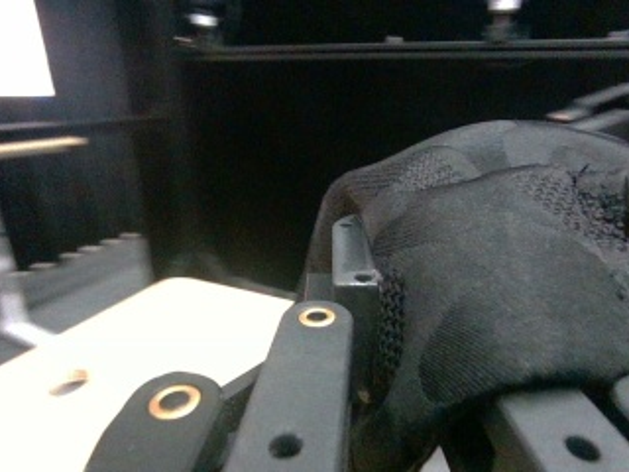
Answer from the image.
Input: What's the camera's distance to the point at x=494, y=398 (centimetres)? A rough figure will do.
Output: I'd say 6 cm.
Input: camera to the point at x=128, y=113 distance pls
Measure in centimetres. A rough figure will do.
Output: Depth: 127 cm.
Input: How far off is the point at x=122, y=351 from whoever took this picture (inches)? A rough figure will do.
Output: Around 20 in.
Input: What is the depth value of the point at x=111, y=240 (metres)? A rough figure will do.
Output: I'd estimate 2.50 m.
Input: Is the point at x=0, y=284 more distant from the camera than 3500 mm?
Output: nope
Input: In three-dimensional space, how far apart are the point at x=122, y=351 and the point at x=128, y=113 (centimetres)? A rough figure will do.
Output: Estimated: 97 cm.
